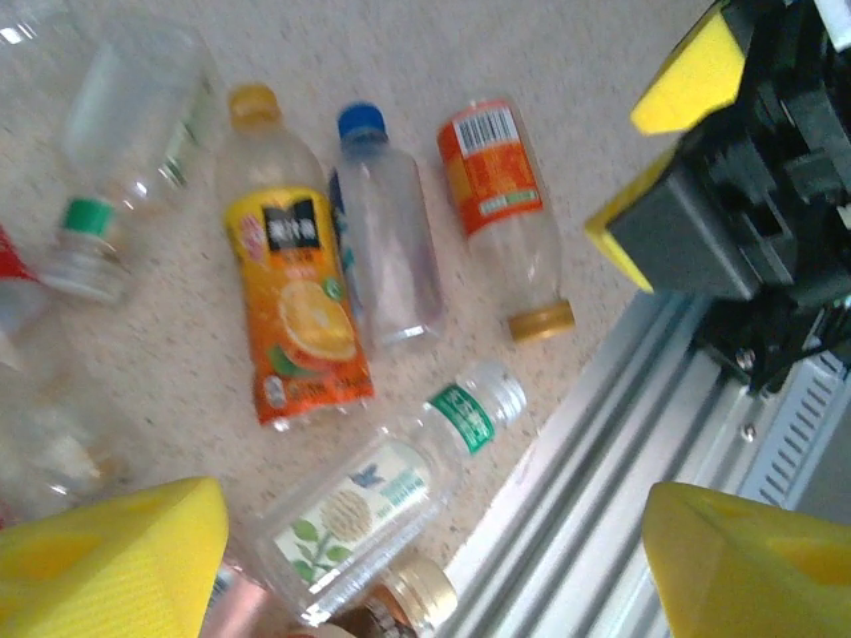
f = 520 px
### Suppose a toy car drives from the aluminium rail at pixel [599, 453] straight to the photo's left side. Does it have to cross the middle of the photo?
yes

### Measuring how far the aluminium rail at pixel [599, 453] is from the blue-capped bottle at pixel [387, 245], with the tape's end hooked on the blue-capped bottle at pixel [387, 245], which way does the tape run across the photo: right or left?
right

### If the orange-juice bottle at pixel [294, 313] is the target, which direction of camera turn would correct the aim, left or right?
left

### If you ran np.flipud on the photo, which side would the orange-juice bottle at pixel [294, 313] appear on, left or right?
left

